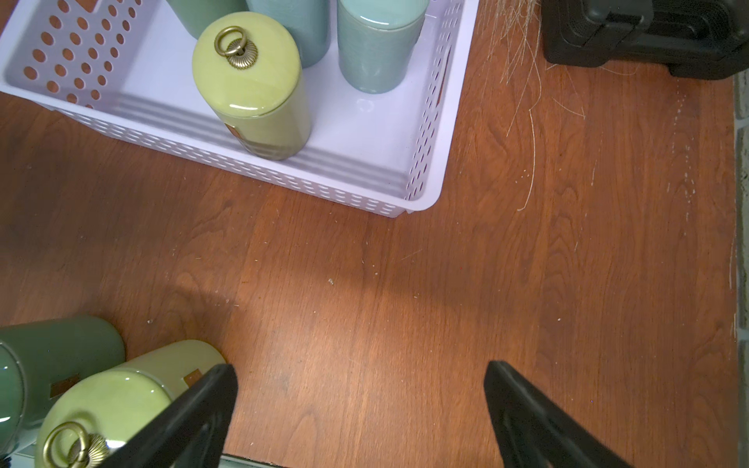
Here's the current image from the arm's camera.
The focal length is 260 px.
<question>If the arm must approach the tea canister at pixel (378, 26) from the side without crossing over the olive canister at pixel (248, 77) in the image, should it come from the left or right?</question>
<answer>Right</answer>
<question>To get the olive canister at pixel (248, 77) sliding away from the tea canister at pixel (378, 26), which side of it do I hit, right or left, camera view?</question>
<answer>Right</answer>
